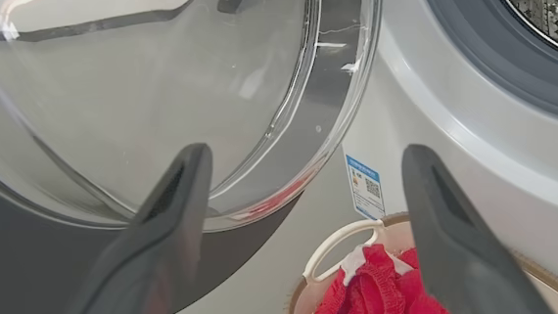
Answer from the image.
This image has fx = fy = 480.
Can you tell how far point (x=317, y=49) is from the camera, in inches? No need to be exact. Write numbers in words.
Thirteen inches.
what is distance of point (x=15, y=68) to the camera
(in inches) No need to be exact. Write numbers in words.
Nine inches.
Point (x=367, y=206) and point (x=514, y=232): which one is nearer to the camera?
Point (x=514, y=232).
Compared to point (x=103, y=203), how much farther from the lens is point (x=349, y=50), in inches? No need to be exact. Write numbers in words.
Two inches.
How far into the scene is point (x=353, y=58), counting from the camera, in inches? No need to be exact. Write numbers in words.
Thirteen inches.
Let me check the distance from point (x=353, y=58) to point (x=103, y=203). (in inches) No need to be exact. Write numbers in words.
Seven inches.
Give an estimate of the distance between point (x=367, y=206) and point (x=349, y=50). (in inches) No need to be exact. Write numbers in words.
Sixteen inches.
